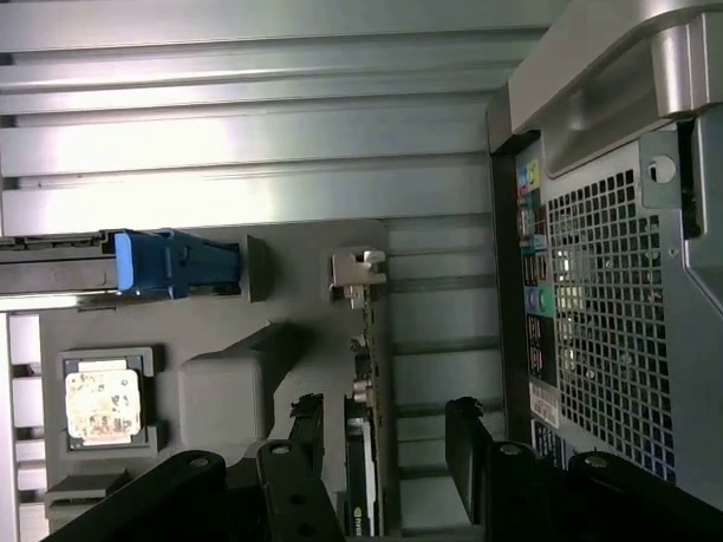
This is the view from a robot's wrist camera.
When you look at this picture and think about how far things are from the camera, which would you say is nearer, point 13,279 or the gpu seen at 367,384?
Answer: Looks like point 13,279.
When you look at this picture and think about how far things are from the camera, which would you say is nearer, point 148,134 or point 632,235?
Answer: Looks like point 632,235.
When you look at this picture and think about how far things are from the camera, which would you say is nearer, point 608,463 or point 625,167?
Answer: Looks like point 608,463.
When you look at this picture and think about how far things are from the camera, which would you say is nearer, point 458,103 or point 594,372?
Answer: Looks like point 594,372.
what's the real distance point 148,134 to the gpu seen at 367,384
Answer: They're about 21.4 centimetres apart.
